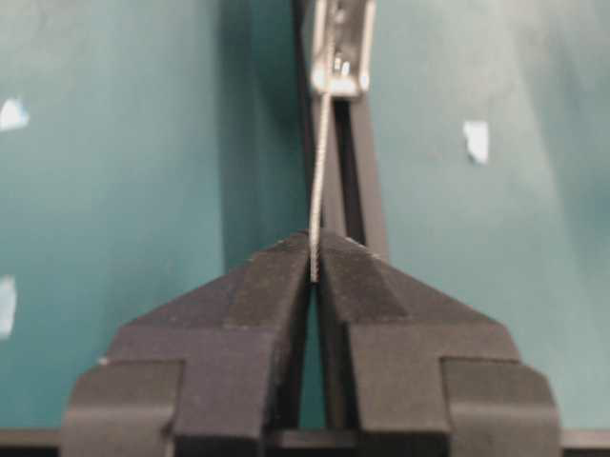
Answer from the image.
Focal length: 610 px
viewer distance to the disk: not visible
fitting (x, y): (341, 66)
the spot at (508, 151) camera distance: 248 millimeters
